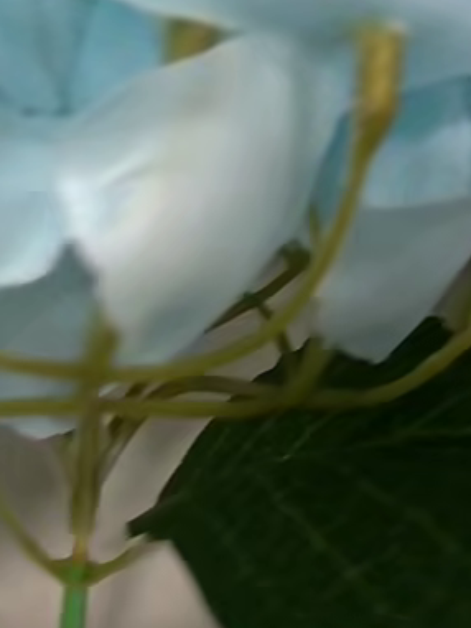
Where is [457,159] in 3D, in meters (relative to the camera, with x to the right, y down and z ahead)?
(0.021, -0.015, 0.063)

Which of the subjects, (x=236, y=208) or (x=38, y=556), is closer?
(x=236, y=208)

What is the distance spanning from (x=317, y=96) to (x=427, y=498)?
42 mm

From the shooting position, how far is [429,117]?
2.46 inches

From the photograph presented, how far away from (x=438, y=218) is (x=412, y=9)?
20 mm

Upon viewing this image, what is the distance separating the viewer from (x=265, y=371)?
11.2cm

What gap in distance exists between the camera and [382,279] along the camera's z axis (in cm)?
6.4

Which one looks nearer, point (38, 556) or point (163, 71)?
point (163, 71)

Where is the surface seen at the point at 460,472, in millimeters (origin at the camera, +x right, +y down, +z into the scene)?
(24, 17, 72)

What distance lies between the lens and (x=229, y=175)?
4.9cm

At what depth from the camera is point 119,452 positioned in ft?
0.367

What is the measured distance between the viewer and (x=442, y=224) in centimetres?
6.3

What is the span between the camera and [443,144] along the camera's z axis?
6.3 centimetres

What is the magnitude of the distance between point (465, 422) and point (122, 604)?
2.95 inches

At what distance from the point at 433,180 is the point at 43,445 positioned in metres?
0.081

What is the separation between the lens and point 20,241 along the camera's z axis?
4.6 cm

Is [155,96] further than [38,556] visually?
No

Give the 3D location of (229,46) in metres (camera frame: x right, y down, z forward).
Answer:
(0.000, -0.020, 0.048)

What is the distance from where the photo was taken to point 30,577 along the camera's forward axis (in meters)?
0.117
